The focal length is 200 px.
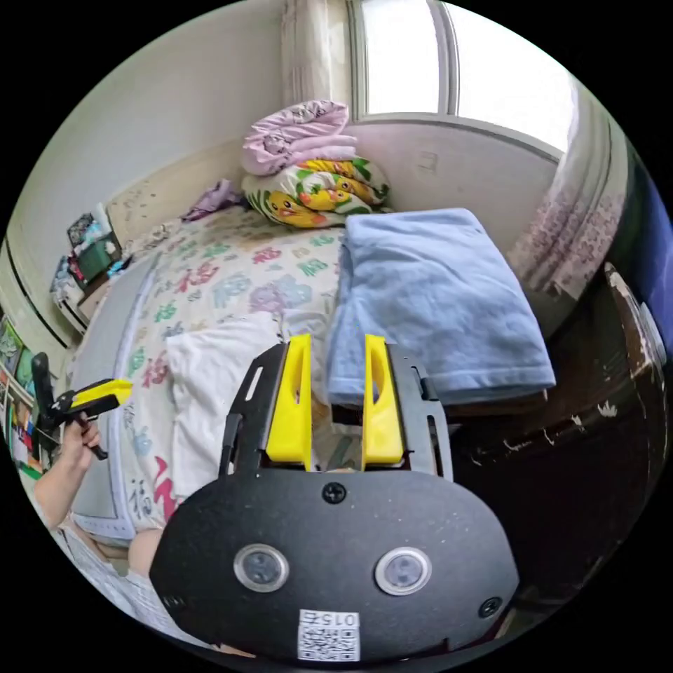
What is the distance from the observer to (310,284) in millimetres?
644

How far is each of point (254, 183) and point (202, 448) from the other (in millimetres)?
1236

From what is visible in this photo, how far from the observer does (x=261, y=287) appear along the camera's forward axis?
63.6cm

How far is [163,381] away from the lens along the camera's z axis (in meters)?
0.39

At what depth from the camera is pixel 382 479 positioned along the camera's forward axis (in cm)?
4.7

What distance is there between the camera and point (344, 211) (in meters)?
0.89

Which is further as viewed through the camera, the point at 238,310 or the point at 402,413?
the point at 238,310

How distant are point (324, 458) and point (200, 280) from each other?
2.630 feet

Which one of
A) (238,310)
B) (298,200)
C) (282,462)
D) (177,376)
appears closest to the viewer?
(282,462)

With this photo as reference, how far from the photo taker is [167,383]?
389 mm

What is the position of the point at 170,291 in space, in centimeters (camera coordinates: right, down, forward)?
(-72.0, -21.5, 64.0)

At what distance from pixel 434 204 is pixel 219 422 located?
118.3cm

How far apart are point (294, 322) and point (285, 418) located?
48.4 centimetres

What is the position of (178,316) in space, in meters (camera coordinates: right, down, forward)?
(-0.553, -0.087, 0.542)

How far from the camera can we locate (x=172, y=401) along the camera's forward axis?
36.3 centimetres

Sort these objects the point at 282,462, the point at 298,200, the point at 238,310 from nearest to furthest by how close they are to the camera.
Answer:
the point at 282,462
the point at 238,310
the point at 298,200

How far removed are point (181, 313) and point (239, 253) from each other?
1.325 feet

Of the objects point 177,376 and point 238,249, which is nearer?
point 177,376

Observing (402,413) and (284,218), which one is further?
(284,218)

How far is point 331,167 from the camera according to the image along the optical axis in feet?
2.45

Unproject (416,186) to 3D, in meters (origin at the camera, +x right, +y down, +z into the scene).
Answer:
(0.404, -0.811, 0.799)

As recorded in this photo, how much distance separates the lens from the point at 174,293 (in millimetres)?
629

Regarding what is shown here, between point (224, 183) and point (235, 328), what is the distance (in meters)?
1.78
